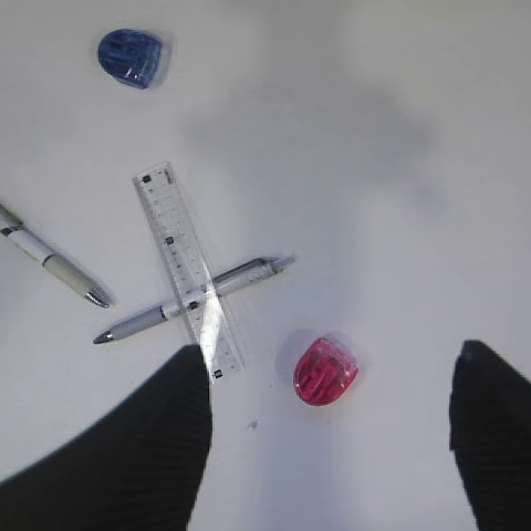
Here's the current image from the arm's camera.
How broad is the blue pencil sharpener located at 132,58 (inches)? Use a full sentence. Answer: The real-world width of the blue pencil sharpener located at 132,58 is close to 1.7 inches.
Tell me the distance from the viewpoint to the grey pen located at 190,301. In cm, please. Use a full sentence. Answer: The estimated depth of the grey pen located at 190,301 from the camera is 38.2 centimeters.
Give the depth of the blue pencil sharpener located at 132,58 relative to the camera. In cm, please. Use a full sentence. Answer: The camera sees the blue pencil sharpener located at 132,58 at a depth of 38.7 centimeters.
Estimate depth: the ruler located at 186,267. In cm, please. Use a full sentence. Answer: From where the picture was taken, the ruler located at 186,267 is about 38.7 centimeters away.
